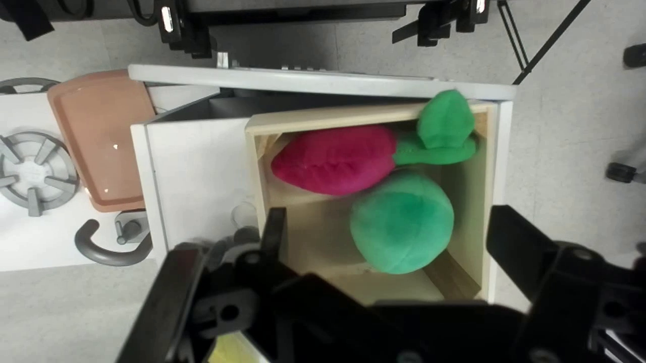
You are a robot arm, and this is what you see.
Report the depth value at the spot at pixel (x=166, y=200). about 25.9 centimeters
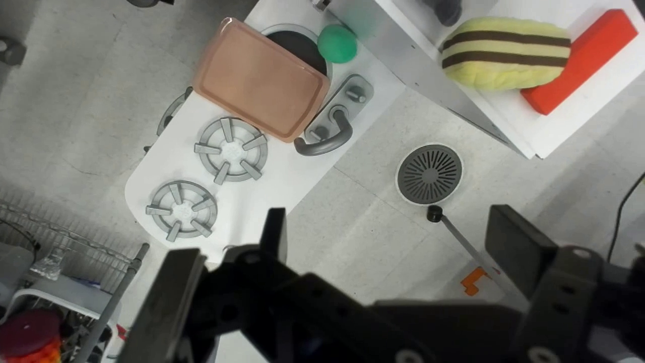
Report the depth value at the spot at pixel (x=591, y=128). about 123.5 centimeters
